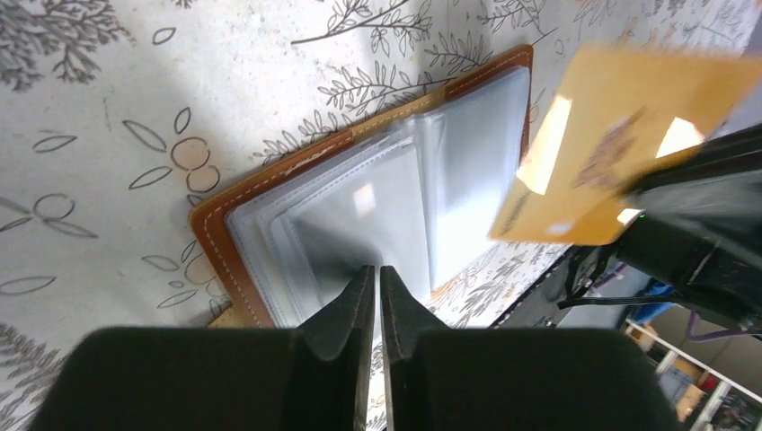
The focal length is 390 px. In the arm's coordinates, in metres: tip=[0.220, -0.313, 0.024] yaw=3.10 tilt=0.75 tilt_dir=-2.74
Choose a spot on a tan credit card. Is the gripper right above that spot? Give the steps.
Tan credit card: at (642, 102)
Where the gripper would land: (353, 249)
Offset right in the picture ≈ 0.059 m
Offset up in the picture ≈ 0.066 m
Picture right, in the arm's axes = (cos(yaw), sin(yaw)) = (cos(3.10), sin(3.10)) = (-0.999, 0.042)
Picture up, in the arm's axes = (-sin(yaw), cos(yaw)) = (-0.042, -0.999)
Move = offset right · picture right + offset up · picture up = 0.059 · (-0.999, 0.042) + 0.066 · (-0.042, -0.999) = (-0.062, -0.063) m
New position = tip + move = (0.220, -0.313) + (-0.062, -0.063) = (0.158, -0.376) m
Length of the move = √((-0.062)² + (-0.063)²) = 0.088 m
Lined up (within 0.02 m)? 0.088 ≥ 0.02, so no
